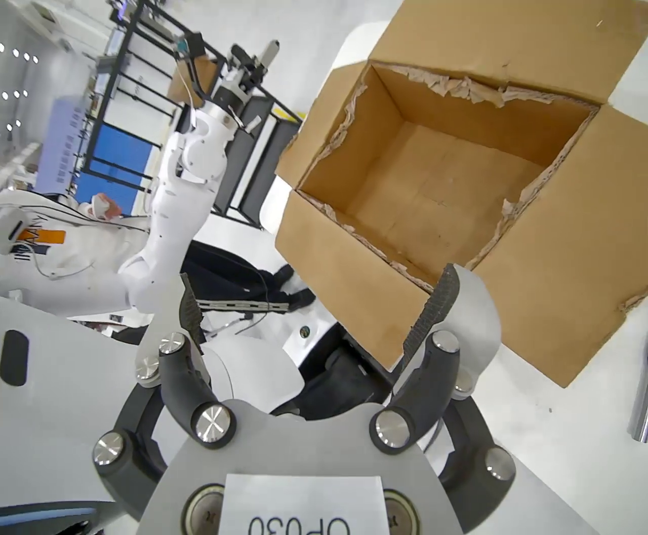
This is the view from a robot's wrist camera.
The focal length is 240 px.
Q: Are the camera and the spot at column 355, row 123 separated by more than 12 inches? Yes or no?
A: Yes.
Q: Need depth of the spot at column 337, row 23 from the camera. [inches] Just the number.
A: 65.4
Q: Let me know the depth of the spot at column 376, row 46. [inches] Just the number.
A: 13.6
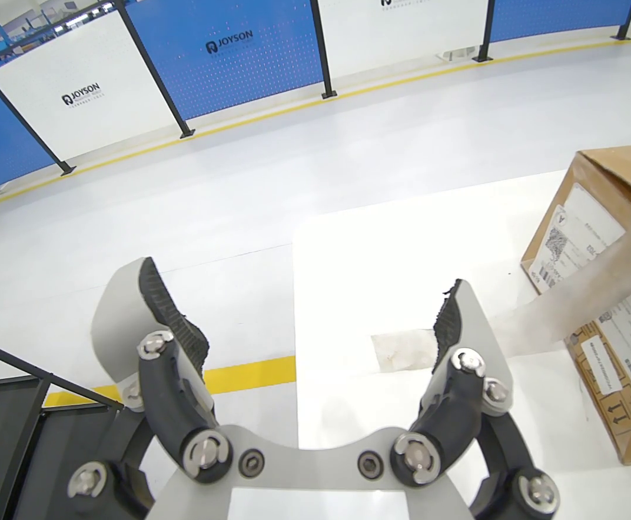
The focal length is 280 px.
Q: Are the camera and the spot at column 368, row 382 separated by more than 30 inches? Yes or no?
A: No.
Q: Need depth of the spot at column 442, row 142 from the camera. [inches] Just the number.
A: 71.3
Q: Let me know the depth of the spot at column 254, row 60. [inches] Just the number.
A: 93.5
